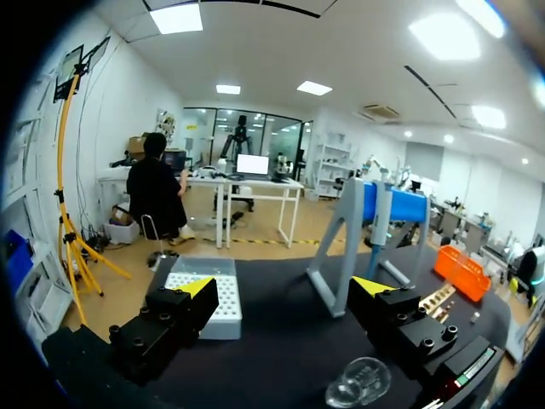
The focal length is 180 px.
**So how far away from us is the surface at 410,249 in this picture? Roughly is fine. Spell it out.**
Sixty-seven centimetres

**So how far away from us is the surface at 337,157 in this picture? Roughly is fine. Spell it out.**
Four hundred seventy-seven centimetres

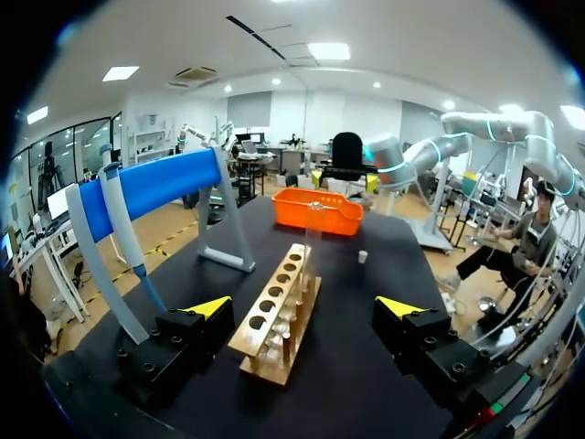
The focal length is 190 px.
**So how far away from us is the surface at 370,105 in this picture? Roughly is fine. Spell it out.**
Four hundred eighteen centimetres

**So how far away from us is the surface at 145,202 in this picture? Roughly is fine. Spell it out.**
Nineteen centimetres

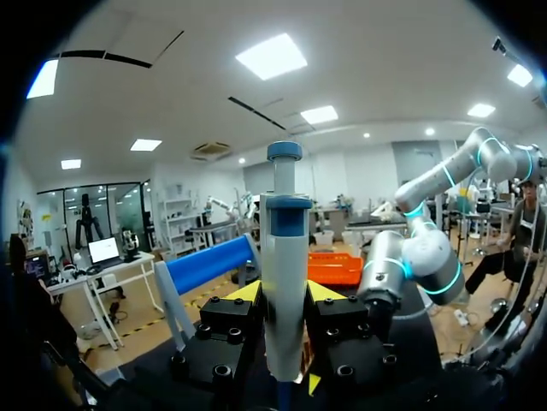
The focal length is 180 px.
**So how far away from us is the surface at 361,150 in this picture? Roughly is fine. Spell it out.**
Four hundred eighty-six centimetres

**So how far away from us is the surface at 341,110 in this picture? Roughly is fine. Spell it out.**
Two hundred eighty centimetres

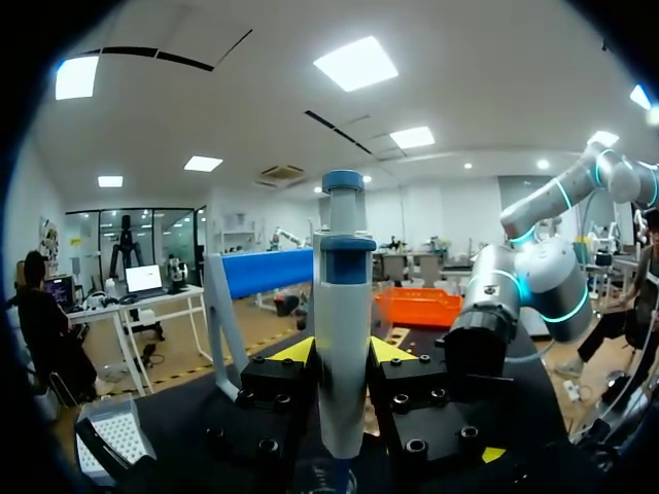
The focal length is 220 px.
**So how far away from us is the surface at 231,124 in this picture? Roughly is fine. Spell it out.**
Two hundred eleven centimetres

**So how far away from us is the surface at 383,152 in this picture? Roughly is fine. Spell it out.**
Three hundred fifty-seven centimetres

